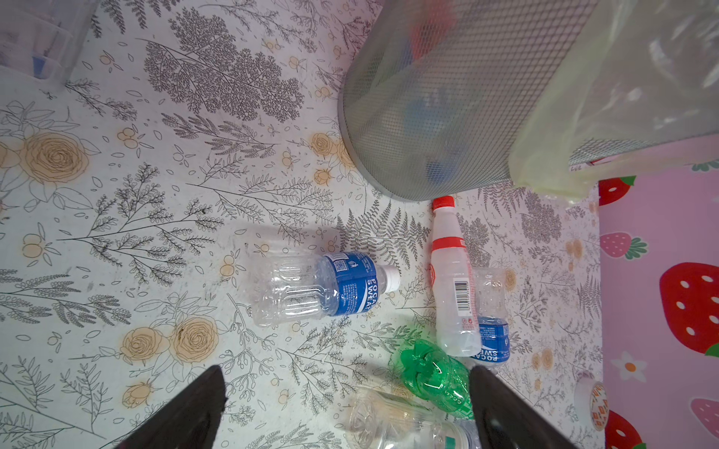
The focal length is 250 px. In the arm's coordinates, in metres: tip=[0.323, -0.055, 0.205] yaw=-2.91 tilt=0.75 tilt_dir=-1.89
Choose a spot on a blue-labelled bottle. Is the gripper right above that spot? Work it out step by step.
Blue-labelled bottle: pixel (300, 287)
Where the gripper would land: (265, 314)
Offset right in the picture ≈ 0.039 m
Offset up in the picture ≈ 0.026 m
Picture right, in the arm's axes = (cos(yaw), sin(yaw)) = (cos(-2.91), sin(-2.91)) = (-0.973, -0.230)
Picture up, in the arm's axes = (-sin(yaw), cos(yaw)) = (0.230, -0.973)
Move = offset right · picture right + offset up · picture up = 0.039 · (-0.973, -0.230) + 0.026 · (0.230, -0.973) = (-0.032, -0.034) m
New position = tip + move = (0.323, -0.055) + (-0.032, -0.034) = (0.291, -0.089) m
Length of the move = √((-0.032)² + (-0.034)²) = 0.047 m
Lined up (within 0.02 m)? 0.047 ≥ 0.02, so no
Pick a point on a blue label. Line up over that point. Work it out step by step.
Blue label: pixel (353, 265)
Where the gripper would land: (265, 314)
Offset right in the picture ≈ 0.076 m
Offset up in the picture ≈ 0.047 m
Picture right, in the arm's axes = (cos(yaw), sin(yaw)) = (cos(-2.91), sin(-2.91)) = (-0.973, -0.230)
Picture up, in the arm's axes = (-sin(yaw), cos(yaw)) = (0.230, -0.973)
Move = offset right · picture right + offset up · picture up = 0.076 · (-0.973, -0.230) + 0.047 · (0.230, -0.973) = (-0.063, -0.063) m
New position = tip + move = (0.323, -0.055) + (-0.063, -0.063) = (0.260, -0.118) m
Length of the move = √((-0.063)² + (-0.063)²) = 0.089 m
Already lined up (within 0.02 m)? 0.089 ≥ 0.02, so no
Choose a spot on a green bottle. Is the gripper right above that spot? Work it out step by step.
Green bottle: pixel (435, 376)
Where the gripper would land: (265, 314)
Offset right in the picture ≈ 0.189 m
Offset up in the picture ≈ -0.073 m
Picture right, in the arm's axes = (cos(yaw), sin(yaw)) = (cos(-2.91), sin(-2.91)) = (-0.973, -0.230)
Picture up, in the arm's axes = (-sin(yaw), cos(yaw)) = (0.230, -0.973)
Move = offset right · picture right + offset up · picture up = 0.189 · (-0.973, -0.230) + (-0.073) · (0.230, -0.973) = (-0.201, 0.028) m
New position = tip + move = (0.323, -0.055) + (-0.201, 0.028) = (0.122, -0.027) m
Length of the move = √((-0.201)² + 0.028²) = 0.203 m
Lined up (within 0.02 m)? 0.203 ≥ 0.02, so no
